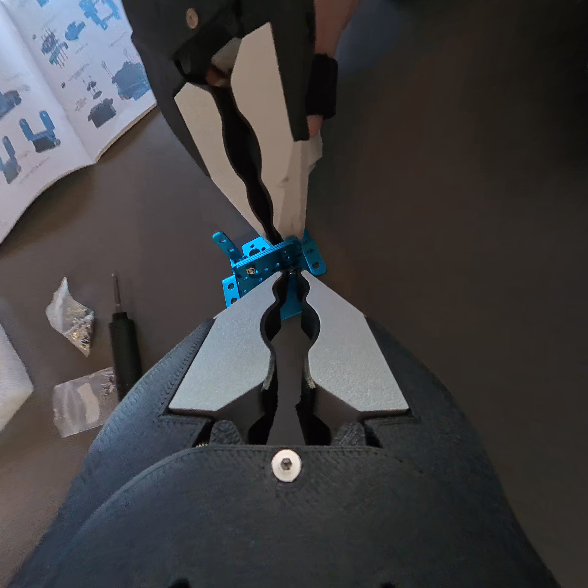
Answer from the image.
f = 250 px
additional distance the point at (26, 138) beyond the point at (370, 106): 5.8 cm.
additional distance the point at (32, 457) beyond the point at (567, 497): 7.5 cm.
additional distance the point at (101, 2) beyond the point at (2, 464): 4.2 cm.
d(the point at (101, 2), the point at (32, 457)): 42.7 cm.
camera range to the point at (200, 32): 10.5 cm.
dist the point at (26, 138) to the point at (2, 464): 28.9 cm.
